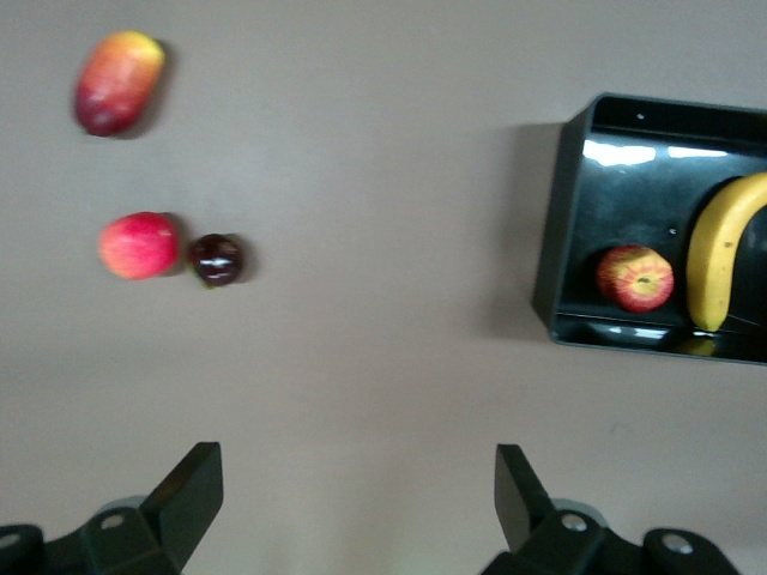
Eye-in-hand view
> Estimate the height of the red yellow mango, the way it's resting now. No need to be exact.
6cm
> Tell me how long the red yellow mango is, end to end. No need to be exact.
12cm
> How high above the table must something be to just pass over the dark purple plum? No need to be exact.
5cm
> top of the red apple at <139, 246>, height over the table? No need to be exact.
7cm
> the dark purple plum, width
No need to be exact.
6cm
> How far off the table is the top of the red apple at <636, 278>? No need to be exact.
7cm
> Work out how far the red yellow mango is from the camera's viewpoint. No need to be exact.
47cm
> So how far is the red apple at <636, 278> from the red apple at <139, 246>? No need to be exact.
53cm
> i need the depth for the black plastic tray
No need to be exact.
53cm
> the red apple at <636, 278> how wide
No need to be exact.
8cm
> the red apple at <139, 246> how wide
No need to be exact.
8cm
